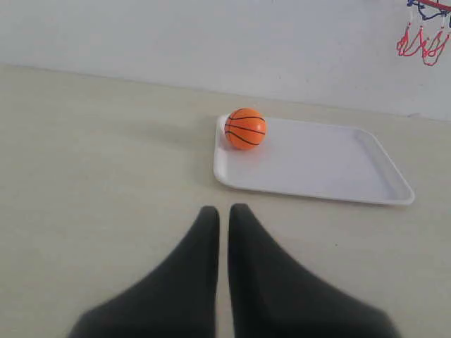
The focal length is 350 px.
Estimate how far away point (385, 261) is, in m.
0.363
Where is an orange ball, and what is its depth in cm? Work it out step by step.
Pixel: (244, 129)
Endpoints: (225, 128), (266, 128)
Apparent size = 266 − 225 = 41 px
Actual size ≈ 5.8 cm
Depth = focal length × actual size / apparent size = 350 × 5.8 / 41 = 49.5 cm
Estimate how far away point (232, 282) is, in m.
0.101
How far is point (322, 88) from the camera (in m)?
0.665
